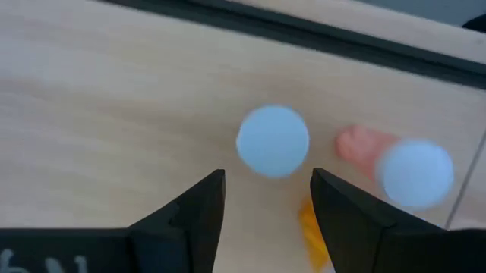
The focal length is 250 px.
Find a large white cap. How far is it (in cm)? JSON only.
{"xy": [414, 171], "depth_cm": 9.3}
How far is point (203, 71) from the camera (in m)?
0.160
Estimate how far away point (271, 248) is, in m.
0.178
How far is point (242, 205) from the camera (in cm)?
17.4
